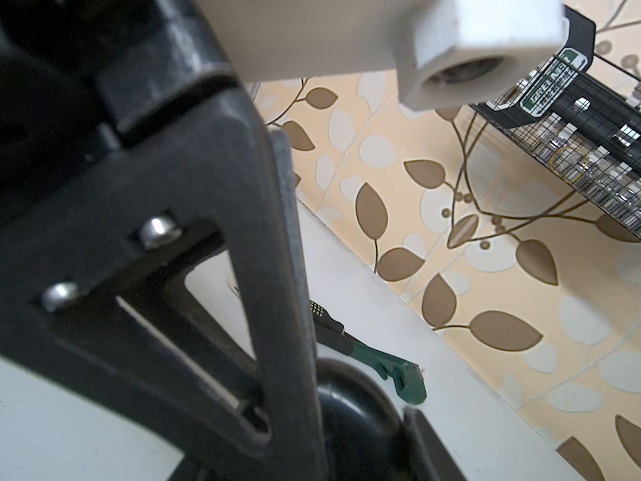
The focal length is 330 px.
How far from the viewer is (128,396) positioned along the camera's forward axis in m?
0.07

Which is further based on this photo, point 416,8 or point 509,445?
point 509,445

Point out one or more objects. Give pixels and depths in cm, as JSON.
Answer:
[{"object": "black rack", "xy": [552, 83], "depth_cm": 40.7}]

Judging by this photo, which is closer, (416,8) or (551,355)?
(416,8)

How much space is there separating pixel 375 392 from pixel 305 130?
745 mm

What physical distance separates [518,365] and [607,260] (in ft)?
0.73

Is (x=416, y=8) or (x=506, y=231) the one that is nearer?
(x=416, y=8)

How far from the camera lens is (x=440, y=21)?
0.07m

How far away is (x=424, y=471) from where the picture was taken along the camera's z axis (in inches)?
2.90

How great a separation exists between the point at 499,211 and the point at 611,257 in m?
0.17

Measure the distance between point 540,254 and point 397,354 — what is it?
298 millimetres

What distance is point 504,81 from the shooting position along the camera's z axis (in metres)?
0.09

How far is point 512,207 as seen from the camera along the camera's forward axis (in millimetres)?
580

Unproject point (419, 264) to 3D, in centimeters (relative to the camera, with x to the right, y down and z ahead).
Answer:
(20.4, 4.7, 67.4)

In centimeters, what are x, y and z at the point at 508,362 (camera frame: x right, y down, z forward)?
(35.0, 21.3, 61.3)

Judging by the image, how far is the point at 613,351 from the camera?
53.4 cm

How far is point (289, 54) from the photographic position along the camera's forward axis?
90 mm

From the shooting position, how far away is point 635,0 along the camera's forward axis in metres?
0.48
